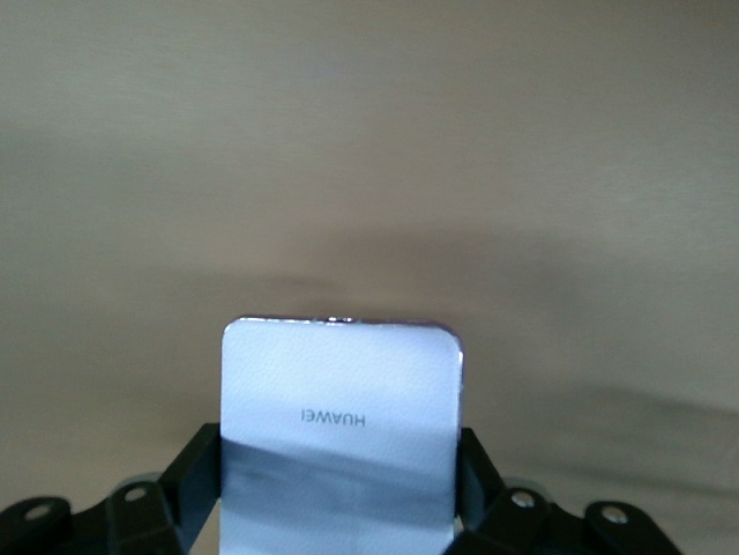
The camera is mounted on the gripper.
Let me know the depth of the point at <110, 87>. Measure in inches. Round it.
About 8 inches.
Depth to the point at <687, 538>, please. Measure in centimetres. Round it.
About 24 centimetres.
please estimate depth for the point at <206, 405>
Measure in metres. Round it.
About 0.22 metres.
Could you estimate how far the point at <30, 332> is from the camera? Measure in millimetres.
About 214 millimetres.
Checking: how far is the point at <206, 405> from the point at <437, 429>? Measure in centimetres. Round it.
About 14 centimetres.
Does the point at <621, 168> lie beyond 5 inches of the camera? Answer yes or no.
Yes.
